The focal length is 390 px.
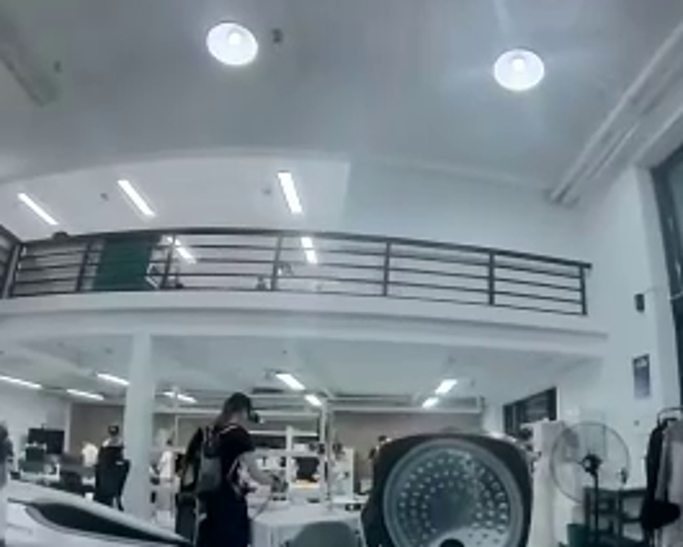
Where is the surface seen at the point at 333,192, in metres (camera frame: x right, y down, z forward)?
(-0.113, -1.012, 5.245)

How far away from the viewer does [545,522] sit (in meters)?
3.65

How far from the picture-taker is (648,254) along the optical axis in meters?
3.27

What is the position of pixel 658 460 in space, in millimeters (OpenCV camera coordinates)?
(2540, 1424, 2194)

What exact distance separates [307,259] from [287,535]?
322.0cm

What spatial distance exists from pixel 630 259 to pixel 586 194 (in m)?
1.49

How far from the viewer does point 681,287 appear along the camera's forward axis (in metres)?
3.02

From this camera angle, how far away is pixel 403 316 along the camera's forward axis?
406.9cm

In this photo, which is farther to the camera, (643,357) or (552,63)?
(552,63)

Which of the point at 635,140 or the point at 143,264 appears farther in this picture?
the point at 143,264

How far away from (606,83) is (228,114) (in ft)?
13.97

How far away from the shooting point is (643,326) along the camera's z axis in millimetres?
3142

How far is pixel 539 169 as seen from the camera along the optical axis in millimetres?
4879

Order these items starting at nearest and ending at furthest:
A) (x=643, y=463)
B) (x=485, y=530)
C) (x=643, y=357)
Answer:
(x=485, y=530) < (x=643, y=463) < (x=643, y=357)

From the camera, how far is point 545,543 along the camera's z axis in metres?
3.51

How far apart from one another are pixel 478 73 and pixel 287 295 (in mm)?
3020

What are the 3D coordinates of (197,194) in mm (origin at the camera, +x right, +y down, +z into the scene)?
(-2038, -1139, 5985)

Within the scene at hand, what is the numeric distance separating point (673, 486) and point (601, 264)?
2.89 m

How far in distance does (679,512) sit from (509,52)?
4.66 metres

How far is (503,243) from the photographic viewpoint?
4699 mm

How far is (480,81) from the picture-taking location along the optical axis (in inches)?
161.38

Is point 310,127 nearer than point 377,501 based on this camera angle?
No

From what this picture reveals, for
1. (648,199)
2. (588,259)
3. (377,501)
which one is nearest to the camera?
(377,501)
